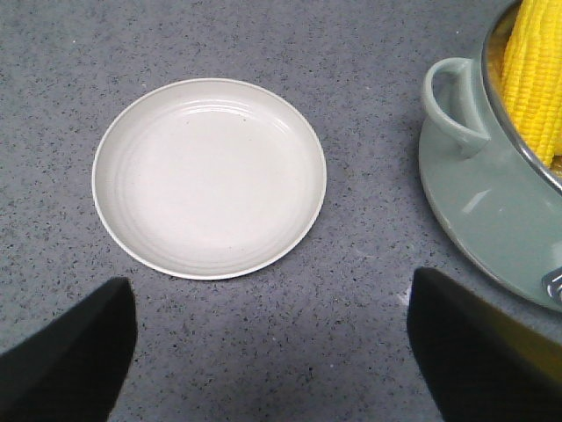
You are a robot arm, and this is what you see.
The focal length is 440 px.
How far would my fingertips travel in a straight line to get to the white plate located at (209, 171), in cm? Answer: Estimated at 28.2 cm.
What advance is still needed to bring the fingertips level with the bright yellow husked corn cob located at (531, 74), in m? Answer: About 0.209 m along the axis.
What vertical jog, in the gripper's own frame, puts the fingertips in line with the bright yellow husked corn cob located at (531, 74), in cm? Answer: Shift 3.6 cm up.
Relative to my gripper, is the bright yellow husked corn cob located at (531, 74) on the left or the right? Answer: right
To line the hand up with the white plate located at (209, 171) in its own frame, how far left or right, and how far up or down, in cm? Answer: Go 5.1 cm left and 5.5 cm down.
